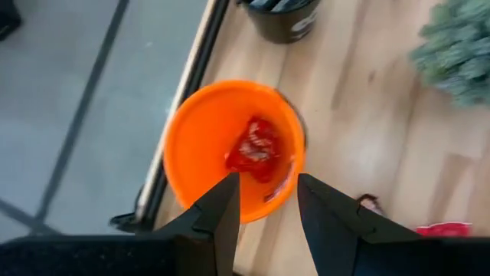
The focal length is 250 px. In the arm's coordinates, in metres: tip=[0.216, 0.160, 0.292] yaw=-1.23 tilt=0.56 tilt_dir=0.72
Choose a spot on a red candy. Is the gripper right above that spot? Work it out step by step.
Red candy: at (255, 149)
Spot straight below the gripper: (296, 183)
Error right in the picture ≈ -0.060 m
Error up in the picture ≈ 0.052 m
Picture right, in the arm's axes = (cos(yaw), sin(yaw)) = (cos(-1.23), sin(-1.23)) = (0.334, -0.942)
Picture up, in the arm's axes = (-sin(yaw), cos(yaw)) = (0.942, 0.334)
Move = error right × picture right + error up × picture up = -0.060 × (0.334, -0.942) + 0.052 × (0.942, 0.334) = (0.029, 0.074) m
Goal = tip + move = (0.216, 0.160) + (0.029, 0.074) = (0.245, 0.234) m
Distance to move = √(0.029² + 0.074²) = 0.079 m
Lined up (within 0.02 m)? 0.079 ≥ 0.02, so no
